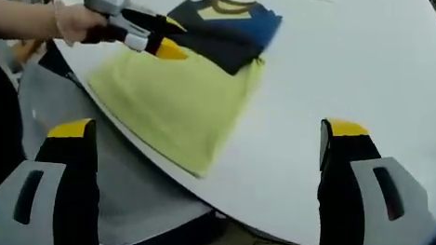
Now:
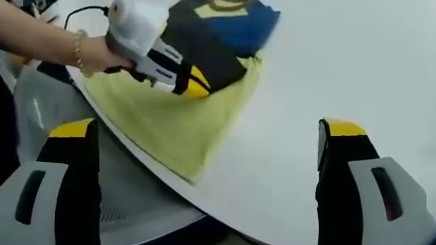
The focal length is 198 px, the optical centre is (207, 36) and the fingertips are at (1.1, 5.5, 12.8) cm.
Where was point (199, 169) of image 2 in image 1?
[206, 164]
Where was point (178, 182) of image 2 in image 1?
[184, 176]
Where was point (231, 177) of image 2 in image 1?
[237, 172]
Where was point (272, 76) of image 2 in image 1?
[274, 79]
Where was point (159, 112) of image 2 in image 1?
[164, 107]
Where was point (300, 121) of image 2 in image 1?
[301, 121]
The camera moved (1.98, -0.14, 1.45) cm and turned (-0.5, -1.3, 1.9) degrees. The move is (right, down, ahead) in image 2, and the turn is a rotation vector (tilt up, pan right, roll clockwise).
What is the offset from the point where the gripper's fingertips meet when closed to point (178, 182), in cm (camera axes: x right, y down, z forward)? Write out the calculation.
Match in image 1: (184, 176)
Lens distortion: too large to triangulate
Depth by eye: about 21.6 cm
Right of the camera: about -4.0 cm
Down from the camera: about 20.1 cm
From the fingertips = (right, down, depth) - fingertips = (-4.0, 20.1, 21.6) - (1.1, 5.5, 12.8) = (-5.1, 14.6, 8.8) cm
Between the fingers? no
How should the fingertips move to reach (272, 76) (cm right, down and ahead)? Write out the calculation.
Match in image 1: (274, 79)
Lens distortion: small
Without the rotation = (274, 79) rotated by (0.5, 1.3, -1.9) degrees = (280, 75)
Disparity in x = 280 - 272 = 8 px, too small to triangulate
Depth by eye: about 32.3 cm
Right of the camera: about 11.3 cm
Down from the camera: about 7.0 cm
From the fingertips = (right, down, depth) - fingertips = (11.3, 7.0, 32.3) - (1.1, 5.5, 12.8) = (10.2, 1.5, 19.5) cm
Between the fingers? no
